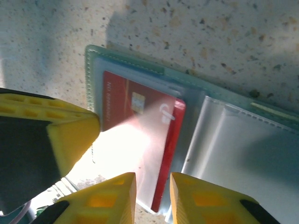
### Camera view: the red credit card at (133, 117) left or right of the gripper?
left

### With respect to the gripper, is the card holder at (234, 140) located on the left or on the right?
right

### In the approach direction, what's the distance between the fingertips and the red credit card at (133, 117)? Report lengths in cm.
2.5 centimeters

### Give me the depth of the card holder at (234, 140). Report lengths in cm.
7.8 centimeters

